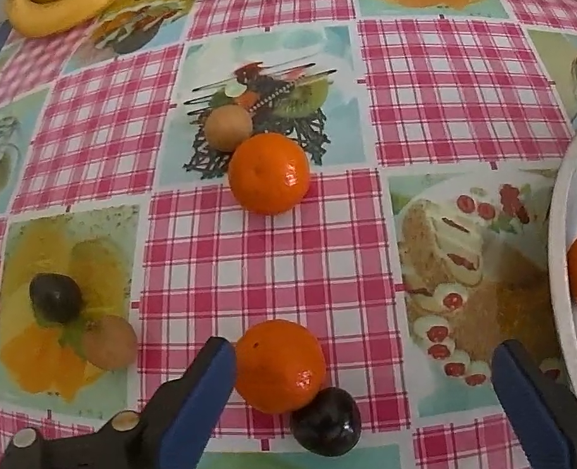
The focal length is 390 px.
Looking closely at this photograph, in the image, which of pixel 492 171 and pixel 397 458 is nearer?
pixel 397 458

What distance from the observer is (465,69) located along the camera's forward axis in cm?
20.8

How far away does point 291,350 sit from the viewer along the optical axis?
0.440 feet

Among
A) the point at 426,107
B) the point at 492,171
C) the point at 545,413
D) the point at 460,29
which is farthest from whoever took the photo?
the point at 460,29

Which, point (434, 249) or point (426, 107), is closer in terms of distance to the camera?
point (434, 249)

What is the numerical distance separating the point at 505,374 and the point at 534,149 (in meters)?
0.149

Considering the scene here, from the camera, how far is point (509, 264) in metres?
0.160

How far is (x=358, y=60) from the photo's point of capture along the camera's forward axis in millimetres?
222

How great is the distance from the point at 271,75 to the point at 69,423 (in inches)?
9.05

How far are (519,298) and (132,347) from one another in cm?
17.8

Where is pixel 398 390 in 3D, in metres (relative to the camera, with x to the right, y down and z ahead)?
(0.044, 0.065, 0.148)

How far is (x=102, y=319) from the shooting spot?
16.0cm

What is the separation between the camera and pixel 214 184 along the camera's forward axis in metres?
0.202

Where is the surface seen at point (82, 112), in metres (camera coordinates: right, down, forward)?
(-0.155, -0.087, 0.248)

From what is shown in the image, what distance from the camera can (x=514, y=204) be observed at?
170 mm

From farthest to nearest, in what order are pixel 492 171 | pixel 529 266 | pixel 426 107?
pixel 426 107 > pixel 492 171 > pixel 529 266

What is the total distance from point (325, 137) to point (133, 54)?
0.586 ft

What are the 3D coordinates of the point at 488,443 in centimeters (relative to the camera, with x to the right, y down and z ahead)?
(8.0, 8.9, 13.0)

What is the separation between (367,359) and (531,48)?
0.771ft

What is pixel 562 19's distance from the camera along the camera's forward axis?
219 millimetres

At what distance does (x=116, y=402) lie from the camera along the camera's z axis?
0.539ft

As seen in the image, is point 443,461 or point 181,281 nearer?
point 443,461

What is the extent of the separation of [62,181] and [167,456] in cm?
21.5
